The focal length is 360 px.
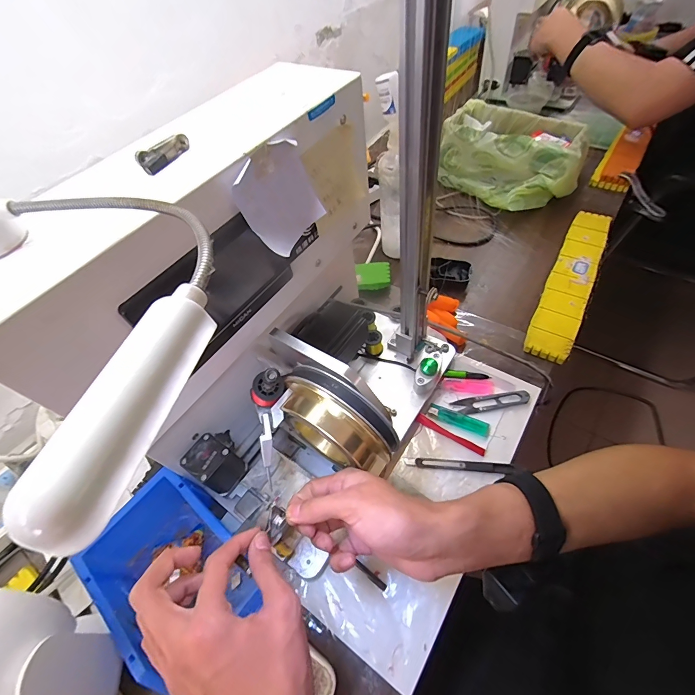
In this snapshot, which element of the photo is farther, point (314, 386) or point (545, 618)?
point (545, 618)

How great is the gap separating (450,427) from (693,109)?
69.2 centimetres

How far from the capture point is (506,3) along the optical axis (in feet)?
2.620

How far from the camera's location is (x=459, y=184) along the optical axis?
0.735 metres

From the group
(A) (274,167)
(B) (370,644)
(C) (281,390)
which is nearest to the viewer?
(A) (274,167)

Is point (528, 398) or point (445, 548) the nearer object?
point (445, 548)

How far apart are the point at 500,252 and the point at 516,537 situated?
20.00 inches

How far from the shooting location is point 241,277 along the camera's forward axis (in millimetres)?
389

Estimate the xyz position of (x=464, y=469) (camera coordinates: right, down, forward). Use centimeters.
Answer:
(14.4, 15.0, 43.6)

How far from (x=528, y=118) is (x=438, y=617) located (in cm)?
86.4

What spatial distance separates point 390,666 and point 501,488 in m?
0.219

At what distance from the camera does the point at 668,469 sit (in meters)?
0.298

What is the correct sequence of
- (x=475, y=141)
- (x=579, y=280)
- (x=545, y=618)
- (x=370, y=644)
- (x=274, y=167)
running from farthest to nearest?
(x=475, y=141) → (x=579, y=280) → (x=545, y=618) → (x=370, y=644) → (x=274, y=167)

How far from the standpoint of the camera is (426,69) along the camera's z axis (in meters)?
0.247

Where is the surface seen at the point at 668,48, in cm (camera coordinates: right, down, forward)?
(64.6, -60.1, 71.5)

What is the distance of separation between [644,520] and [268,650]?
1.007ft

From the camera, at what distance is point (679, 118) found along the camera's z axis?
62.3 centimetres

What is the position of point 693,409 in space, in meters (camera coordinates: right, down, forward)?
(1.050, 0.188, 1.080)

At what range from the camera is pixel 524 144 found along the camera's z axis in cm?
65.2

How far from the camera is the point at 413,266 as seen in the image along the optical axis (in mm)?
399

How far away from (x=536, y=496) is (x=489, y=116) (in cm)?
78.6

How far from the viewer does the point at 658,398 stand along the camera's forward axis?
3.670 ft

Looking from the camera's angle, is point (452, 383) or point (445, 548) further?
point (452, 383)
